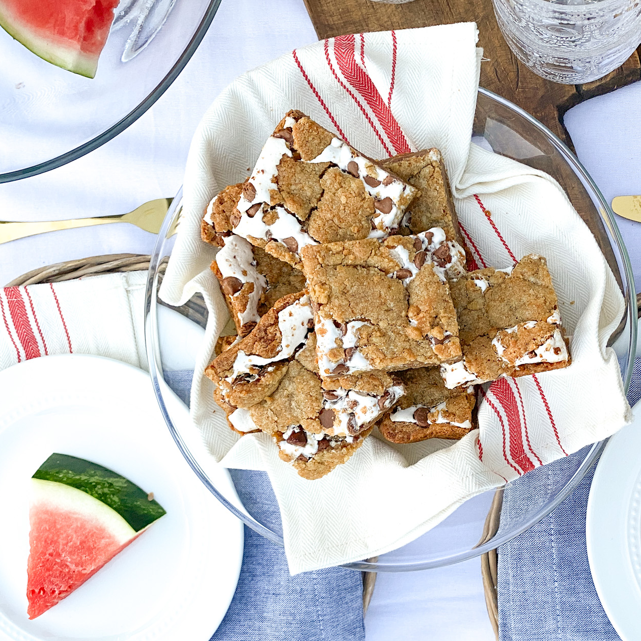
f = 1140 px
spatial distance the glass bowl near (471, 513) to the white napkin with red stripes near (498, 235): 0.151 metres
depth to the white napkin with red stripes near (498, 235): 0.579 metres
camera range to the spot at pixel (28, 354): 0.624 metres
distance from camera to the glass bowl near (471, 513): 0.614 metres
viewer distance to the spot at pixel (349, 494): 0.579 metres
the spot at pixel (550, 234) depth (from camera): 0.570 metres
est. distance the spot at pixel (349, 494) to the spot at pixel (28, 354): 0.199 metres
